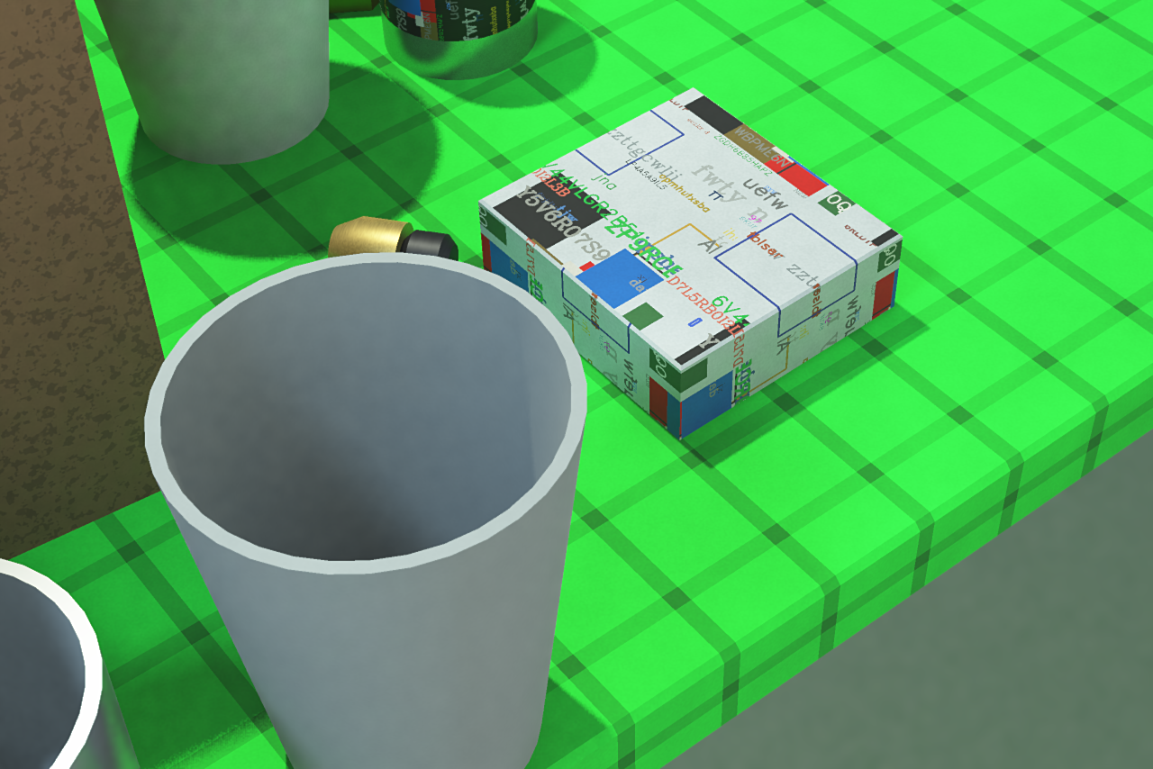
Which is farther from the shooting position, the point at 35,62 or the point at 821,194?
the point at 821,194

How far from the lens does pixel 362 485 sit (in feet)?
1.44

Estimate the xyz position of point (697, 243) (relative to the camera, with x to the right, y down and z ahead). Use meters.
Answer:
(0.032, -0.037, 0.521)

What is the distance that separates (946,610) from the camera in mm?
1422

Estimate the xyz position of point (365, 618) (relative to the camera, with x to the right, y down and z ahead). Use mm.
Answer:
(-39, 43, 358)

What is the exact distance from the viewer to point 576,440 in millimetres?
367

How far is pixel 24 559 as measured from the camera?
0.49 m

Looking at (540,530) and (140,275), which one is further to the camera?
(140,275)

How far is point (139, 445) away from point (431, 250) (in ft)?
0.33

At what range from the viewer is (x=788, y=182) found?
0.54m

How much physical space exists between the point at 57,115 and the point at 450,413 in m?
0.10

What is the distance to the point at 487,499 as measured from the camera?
1.429 ft

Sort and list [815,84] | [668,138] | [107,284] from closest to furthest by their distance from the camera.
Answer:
[107,284] < [668,138] < [815,84]

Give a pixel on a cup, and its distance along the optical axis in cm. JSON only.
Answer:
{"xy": [374, 466], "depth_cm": 43.7}

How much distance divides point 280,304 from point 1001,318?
0.731ft

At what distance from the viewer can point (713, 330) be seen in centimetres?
49.8

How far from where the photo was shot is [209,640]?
468 millimetres

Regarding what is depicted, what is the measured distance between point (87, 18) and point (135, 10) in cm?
10.7
